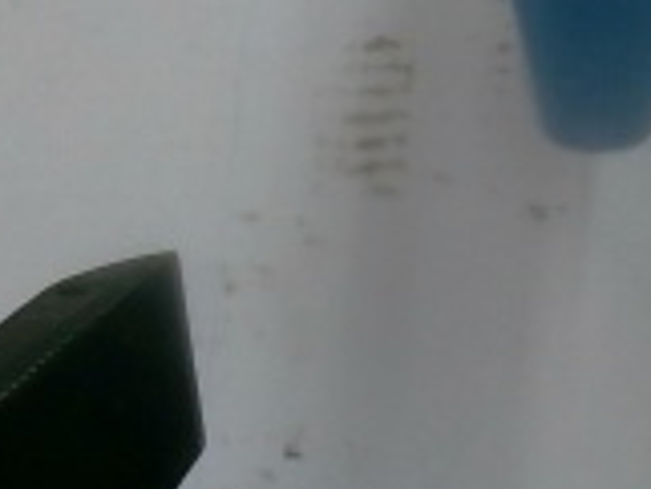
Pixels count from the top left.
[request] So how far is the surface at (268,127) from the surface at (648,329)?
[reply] 188 millimeters
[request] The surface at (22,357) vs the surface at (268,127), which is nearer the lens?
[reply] the surface at (22,357)
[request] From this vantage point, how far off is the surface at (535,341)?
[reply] 355 millimeters
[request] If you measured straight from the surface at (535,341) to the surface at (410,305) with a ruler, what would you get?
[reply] 55 millimeters
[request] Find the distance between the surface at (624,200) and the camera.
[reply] 353 millimeters
